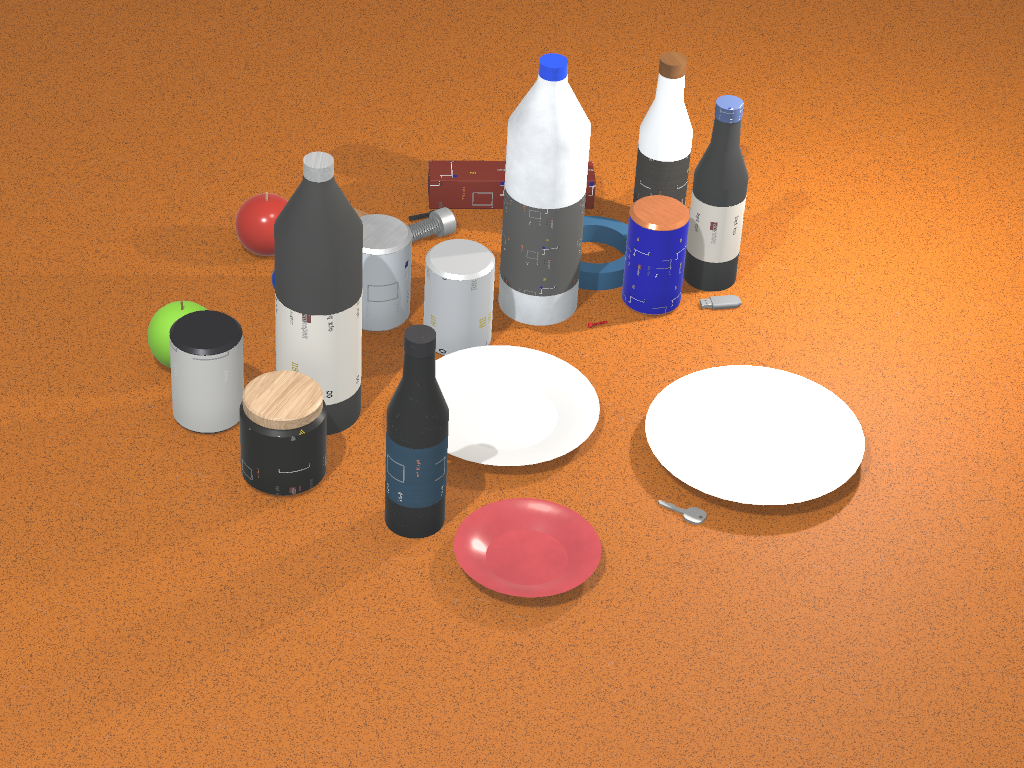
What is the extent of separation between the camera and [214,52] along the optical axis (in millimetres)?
3194

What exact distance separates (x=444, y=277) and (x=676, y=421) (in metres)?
0.29

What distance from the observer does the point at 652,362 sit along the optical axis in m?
2.73

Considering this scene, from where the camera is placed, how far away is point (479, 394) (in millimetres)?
2667

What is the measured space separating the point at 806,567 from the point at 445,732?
424mm

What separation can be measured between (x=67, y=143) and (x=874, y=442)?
1044mm

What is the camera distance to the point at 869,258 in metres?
2.90

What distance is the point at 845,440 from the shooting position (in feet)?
8.59

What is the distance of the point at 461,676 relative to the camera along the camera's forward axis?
2343mm

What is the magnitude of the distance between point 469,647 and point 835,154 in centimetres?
97.9

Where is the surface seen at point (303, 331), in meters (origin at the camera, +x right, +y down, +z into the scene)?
(-0.209, -0.053, 2.526)

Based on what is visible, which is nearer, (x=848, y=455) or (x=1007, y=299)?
(x=848, y=455)

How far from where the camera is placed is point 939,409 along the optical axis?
269.1 centimetres

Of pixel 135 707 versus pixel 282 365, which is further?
pixel 282 365

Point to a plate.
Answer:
(527, 547)

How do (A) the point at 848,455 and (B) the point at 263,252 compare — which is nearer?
(A) the point at 848,455

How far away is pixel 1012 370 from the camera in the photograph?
9.024 feet

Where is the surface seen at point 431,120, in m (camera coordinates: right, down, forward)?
(-0.099, -0.323, 3.092)

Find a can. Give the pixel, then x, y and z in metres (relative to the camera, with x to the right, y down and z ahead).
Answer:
(206, 371), at (-0.308, -0.013, 2.546)
